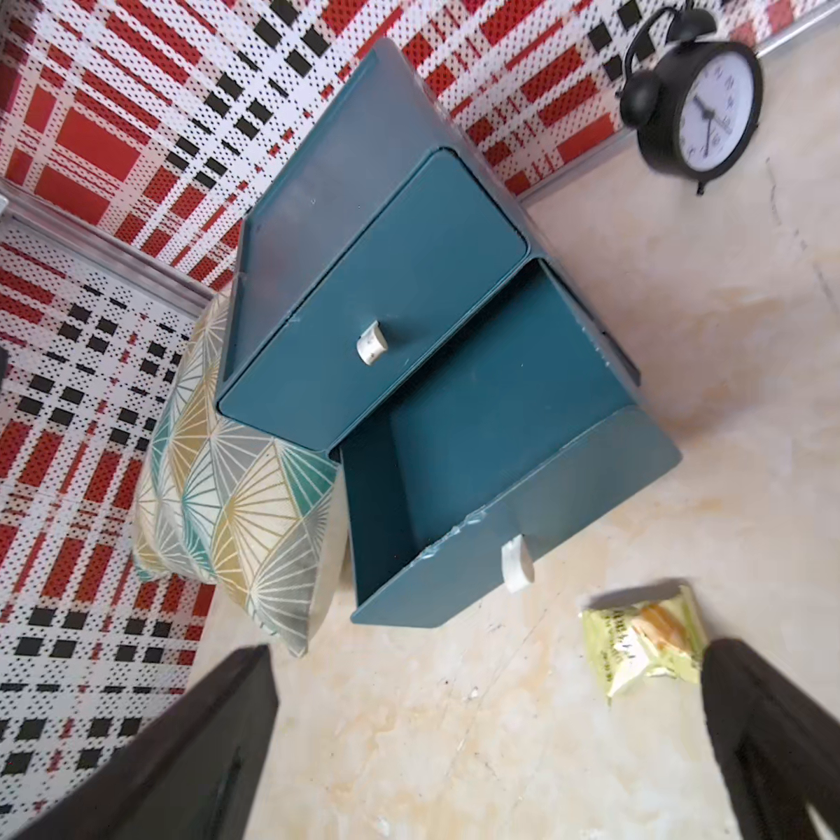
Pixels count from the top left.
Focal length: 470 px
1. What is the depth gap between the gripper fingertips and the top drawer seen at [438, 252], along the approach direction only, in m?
The forward distance from the fingertips along the approach axis to the top drawer seen at [438, 252] is 0.191 m.
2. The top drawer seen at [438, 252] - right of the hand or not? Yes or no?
No
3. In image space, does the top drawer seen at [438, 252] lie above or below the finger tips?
In the image, the top drawer seen at [438, 252] is above the finger tips.
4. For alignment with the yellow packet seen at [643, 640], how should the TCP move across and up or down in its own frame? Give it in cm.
To line the gripper up with the yellow packet seen at [643, 640] in its own frame, it should move 9.0 cm right and 13.7 cm down.
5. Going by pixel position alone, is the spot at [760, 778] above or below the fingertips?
The spot at [760, 778] appears below the fingertips in the photo.
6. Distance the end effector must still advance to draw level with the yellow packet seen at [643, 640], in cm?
In the gripper's forward direction, the gap from the tips to the yellow packet seen at [643, 640] measures 12.3 cm.
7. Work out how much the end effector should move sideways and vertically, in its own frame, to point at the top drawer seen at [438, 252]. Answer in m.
In the gripper's frame, pointing the fingers straight at the top drawer seen at [438, 252] calls for a shift of 0.024 m left and 0.048 m up.
